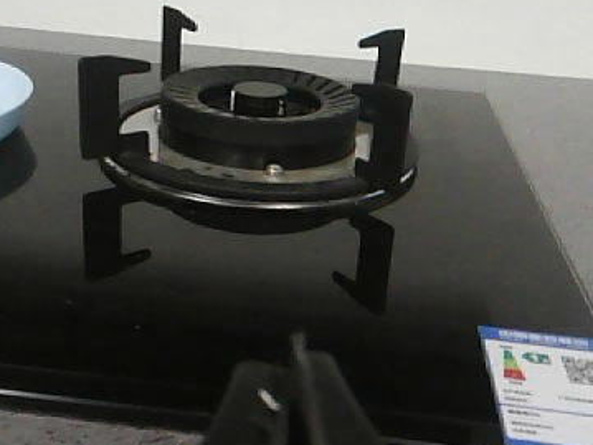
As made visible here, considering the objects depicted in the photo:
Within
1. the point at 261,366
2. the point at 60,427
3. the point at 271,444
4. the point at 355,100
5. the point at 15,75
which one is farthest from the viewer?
the point at 15,75

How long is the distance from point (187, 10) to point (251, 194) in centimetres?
38.9

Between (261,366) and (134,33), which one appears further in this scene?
(134,33)

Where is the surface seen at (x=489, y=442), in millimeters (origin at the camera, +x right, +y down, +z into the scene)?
(55, 63, 239)

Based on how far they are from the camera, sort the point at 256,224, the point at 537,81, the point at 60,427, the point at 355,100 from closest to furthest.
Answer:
the point at 60,427 < the point at 256,224 < the point at 355,100 < the point at 537,81

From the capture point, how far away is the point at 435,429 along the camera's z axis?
243mm

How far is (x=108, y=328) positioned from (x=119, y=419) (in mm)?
44

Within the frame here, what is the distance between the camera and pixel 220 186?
1.226 ft

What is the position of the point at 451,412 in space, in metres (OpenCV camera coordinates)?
(0.047, 0.057, 0.251)

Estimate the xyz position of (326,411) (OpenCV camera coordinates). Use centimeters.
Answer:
(0.3, 2.2, 9.6)

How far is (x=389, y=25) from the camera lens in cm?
70.3

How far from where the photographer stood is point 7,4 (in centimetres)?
72.2

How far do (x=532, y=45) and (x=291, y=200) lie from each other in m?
0.410

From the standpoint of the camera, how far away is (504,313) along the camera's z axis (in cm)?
30.6

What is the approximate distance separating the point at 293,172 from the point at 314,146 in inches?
0.76

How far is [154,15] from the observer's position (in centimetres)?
71.7

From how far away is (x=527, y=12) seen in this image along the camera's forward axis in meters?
0.689

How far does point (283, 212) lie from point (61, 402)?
15.5 cm

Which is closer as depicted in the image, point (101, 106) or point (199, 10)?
point (101, 106)

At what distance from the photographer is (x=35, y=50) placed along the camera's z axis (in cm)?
63.9

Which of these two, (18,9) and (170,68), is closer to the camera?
(170,68)

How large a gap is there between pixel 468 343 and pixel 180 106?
19.8 cm

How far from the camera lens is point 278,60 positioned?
691 millimetres
